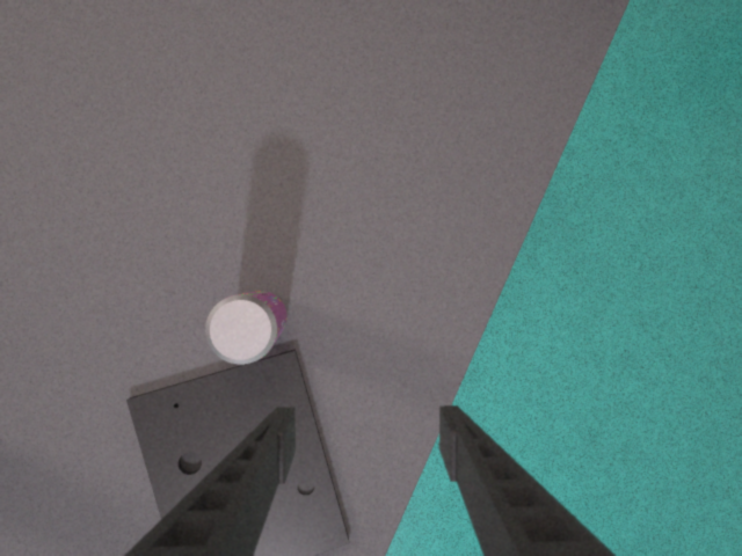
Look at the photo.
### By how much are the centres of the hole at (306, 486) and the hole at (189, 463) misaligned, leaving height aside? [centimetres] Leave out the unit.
12

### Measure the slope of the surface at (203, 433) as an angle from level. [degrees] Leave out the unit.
0

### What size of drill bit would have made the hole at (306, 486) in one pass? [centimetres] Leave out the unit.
2

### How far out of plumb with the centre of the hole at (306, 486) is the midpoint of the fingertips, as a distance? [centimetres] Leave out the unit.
16

